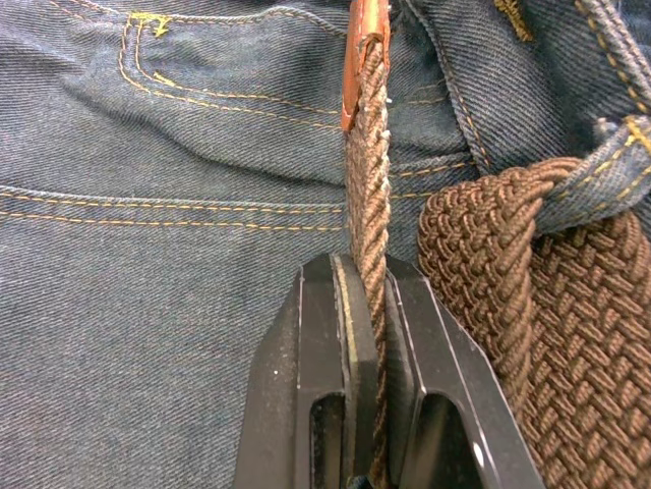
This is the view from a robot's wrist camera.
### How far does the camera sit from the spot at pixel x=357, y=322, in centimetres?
approx. 6.5 cm

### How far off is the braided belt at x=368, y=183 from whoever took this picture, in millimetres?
approx. 73 mm

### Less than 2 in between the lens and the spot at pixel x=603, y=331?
nope

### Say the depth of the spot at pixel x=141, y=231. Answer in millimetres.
approx. 115 mm

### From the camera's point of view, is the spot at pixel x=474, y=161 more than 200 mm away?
nope

